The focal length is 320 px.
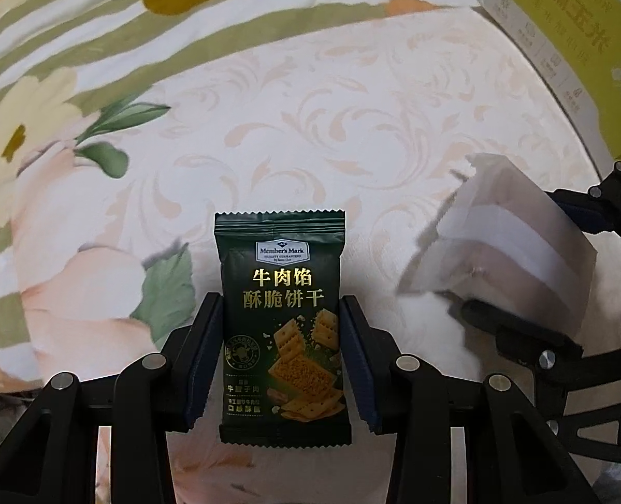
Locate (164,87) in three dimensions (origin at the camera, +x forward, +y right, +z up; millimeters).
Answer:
(159, -87, 98)

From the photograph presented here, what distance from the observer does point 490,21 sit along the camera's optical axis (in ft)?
0.665

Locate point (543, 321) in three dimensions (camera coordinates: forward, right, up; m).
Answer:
(0.116, 0.108, -0.035)

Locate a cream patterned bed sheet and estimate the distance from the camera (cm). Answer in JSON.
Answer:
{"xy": [334, 129], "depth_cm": 16.0}

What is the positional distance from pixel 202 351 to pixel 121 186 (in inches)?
4.13

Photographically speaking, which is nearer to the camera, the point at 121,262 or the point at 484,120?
the point at 121,262

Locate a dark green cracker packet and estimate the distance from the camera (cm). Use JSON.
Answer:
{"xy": [283, 320], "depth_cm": 11.2}

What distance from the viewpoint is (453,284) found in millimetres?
133

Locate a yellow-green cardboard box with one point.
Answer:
(593, 35)

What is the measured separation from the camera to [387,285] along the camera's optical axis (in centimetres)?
14.4

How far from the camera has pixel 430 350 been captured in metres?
0.140

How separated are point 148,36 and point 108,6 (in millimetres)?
160

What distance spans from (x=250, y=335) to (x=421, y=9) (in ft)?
1.978

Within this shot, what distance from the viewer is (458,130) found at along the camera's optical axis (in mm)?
167

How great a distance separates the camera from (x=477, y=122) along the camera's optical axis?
170 mm

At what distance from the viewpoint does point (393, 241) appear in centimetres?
14.9

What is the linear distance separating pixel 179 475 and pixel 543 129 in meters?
0.312

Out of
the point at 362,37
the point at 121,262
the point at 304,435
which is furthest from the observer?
the point at 362,37

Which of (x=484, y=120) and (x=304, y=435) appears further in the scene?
(x=484, y=120)

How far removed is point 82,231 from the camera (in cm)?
13.2
